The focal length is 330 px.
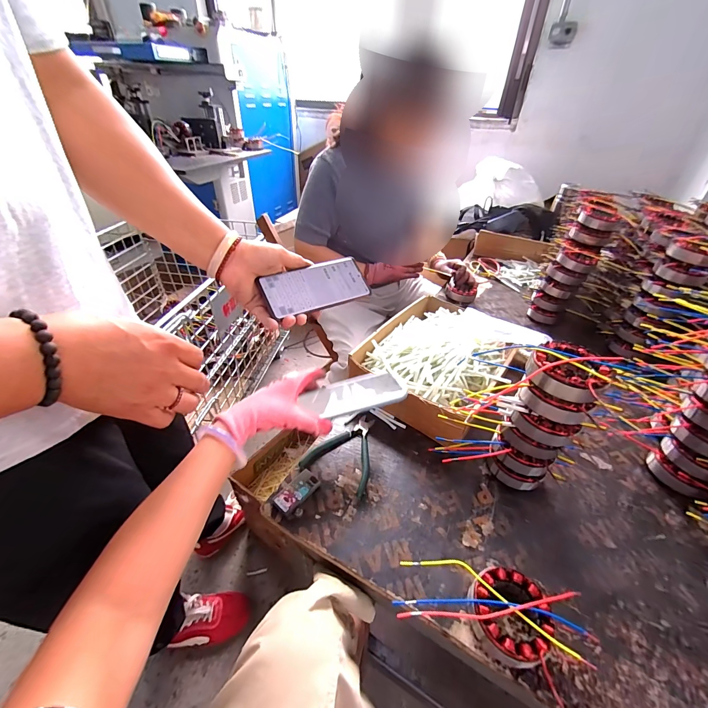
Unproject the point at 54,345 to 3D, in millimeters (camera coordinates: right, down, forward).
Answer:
(-205, -6, 228)

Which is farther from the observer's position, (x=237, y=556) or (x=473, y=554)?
(x=237, y=556)

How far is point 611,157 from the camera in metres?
1.589

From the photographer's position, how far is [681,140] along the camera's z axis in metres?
1.429

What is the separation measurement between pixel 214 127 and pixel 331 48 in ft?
3.189

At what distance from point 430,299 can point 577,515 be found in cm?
49.6

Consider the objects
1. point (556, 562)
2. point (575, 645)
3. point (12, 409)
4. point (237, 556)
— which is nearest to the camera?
point (12, 409)

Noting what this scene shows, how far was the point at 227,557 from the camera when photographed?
0.963 metres

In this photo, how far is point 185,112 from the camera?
1514mm

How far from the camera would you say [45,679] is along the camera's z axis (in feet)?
0.718

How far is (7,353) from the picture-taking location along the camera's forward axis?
20.7 cm

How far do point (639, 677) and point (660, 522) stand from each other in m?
0.219

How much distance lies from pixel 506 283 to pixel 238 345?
90.1 centimetres

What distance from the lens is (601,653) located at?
14.54 inches

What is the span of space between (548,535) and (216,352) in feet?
2.953

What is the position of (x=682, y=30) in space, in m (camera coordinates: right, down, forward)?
(1.240, -1.224, 1.257)

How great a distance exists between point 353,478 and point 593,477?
390 millimetres

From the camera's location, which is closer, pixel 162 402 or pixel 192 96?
pixel 162 402

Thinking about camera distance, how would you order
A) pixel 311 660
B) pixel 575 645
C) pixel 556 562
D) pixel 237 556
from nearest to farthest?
pixel 311 660, pixel 575 645, pixel 556 562, pixel 237 556

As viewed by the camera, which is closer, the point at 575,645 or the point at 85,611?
the point at 85,611

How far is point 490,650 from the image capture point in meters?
0.365

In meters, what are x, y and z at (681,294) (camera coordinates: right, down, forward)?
(0.554, -0.101, 0.563)

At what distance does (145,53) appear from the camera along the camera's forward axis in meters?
1.282
